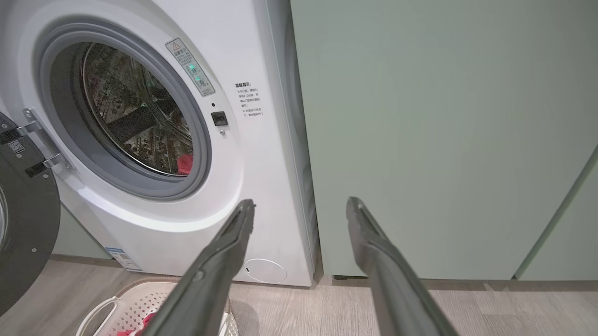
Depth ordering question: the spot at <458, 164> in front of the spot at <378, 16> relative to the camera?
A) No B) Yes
A
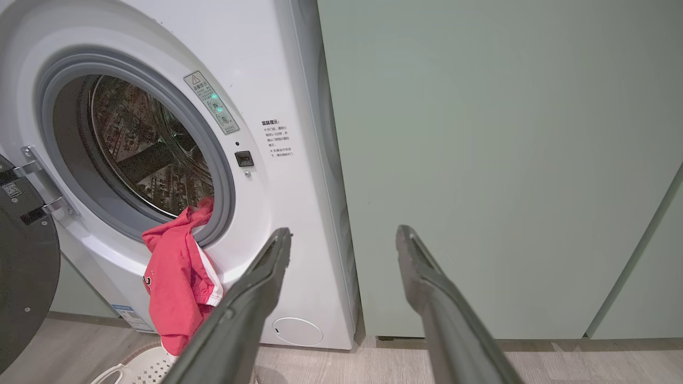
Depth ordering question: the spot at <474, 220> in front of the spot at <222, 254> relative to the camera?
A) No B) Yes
B
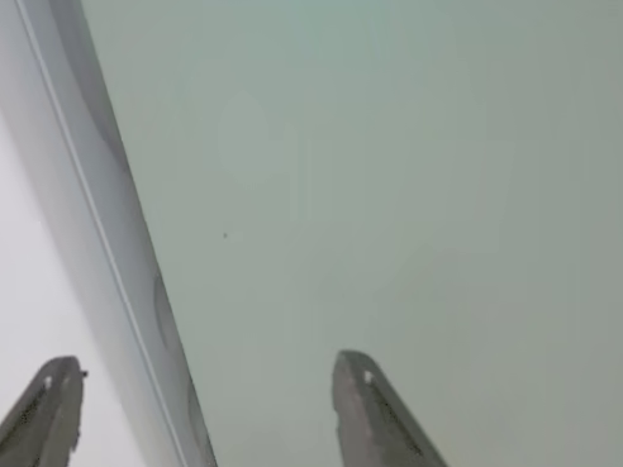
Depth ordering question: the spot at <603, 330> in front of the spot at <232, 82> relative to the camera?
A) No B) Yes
A
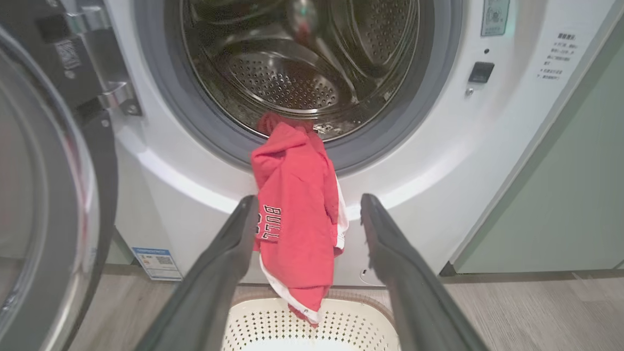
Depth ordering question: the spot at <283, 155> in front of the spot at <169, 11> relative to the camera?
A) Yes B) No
B
